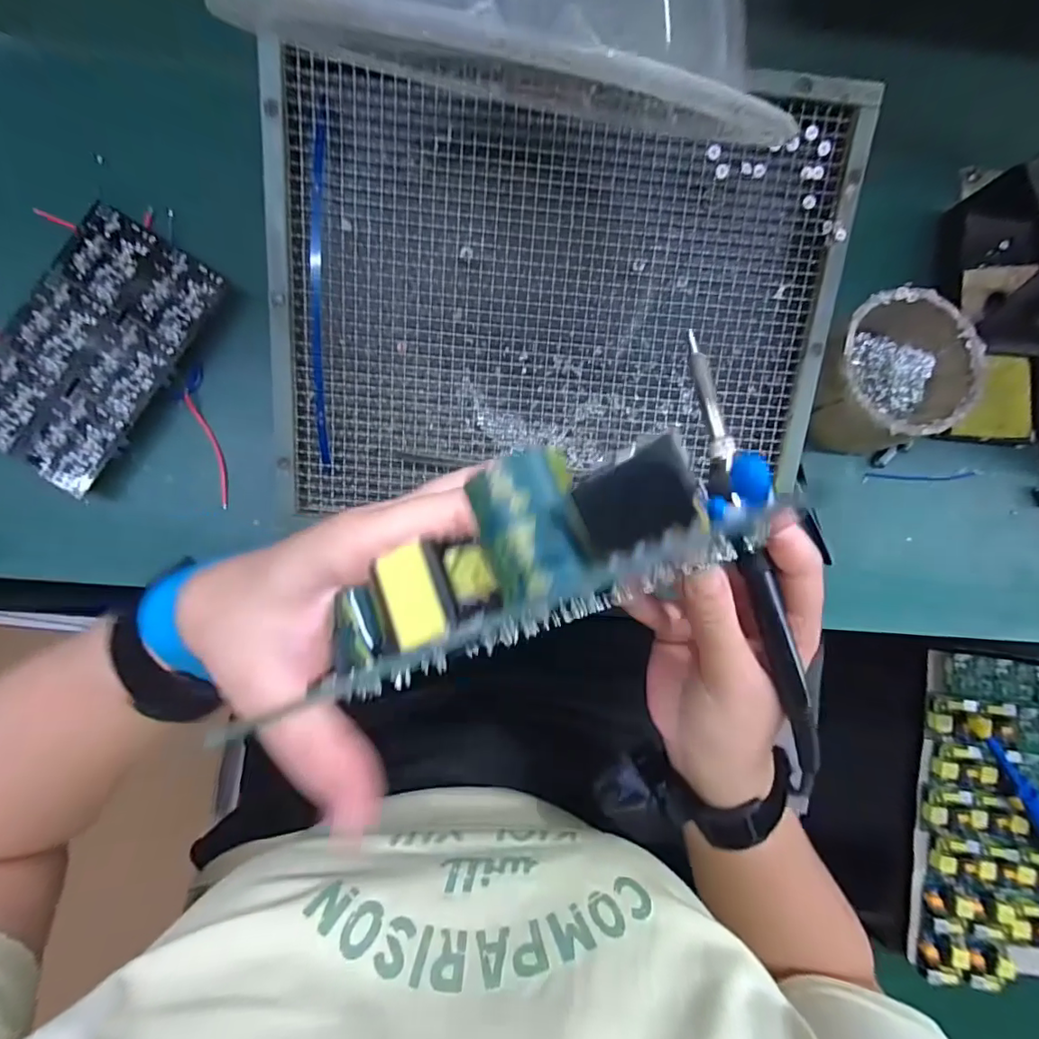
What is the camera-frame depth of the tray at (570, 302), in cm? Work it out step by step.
Edge pixels: (268, 267), (845, 267)
Physical size across the view ≈ 31.1 cm
Size in the image = 845 − 268 = 577 px
Focal length ≈ 520 px
Distance from the camera = focal length × physical size ÷ size in the image = 520 × 31.1 ÷ 577 = 28.0 cm
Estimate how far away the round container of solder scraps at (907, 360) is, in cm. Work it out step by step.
Edge pixels: (822, 373), (985, 373)
Physical size across the view ≈ 10.3 cm
Size in the image = 985 − 822 = 163 px
Distance from the camera = focal length × physical size ÷ size in the image = 520 × 10.3 ÷ 163 = 32.9 cm
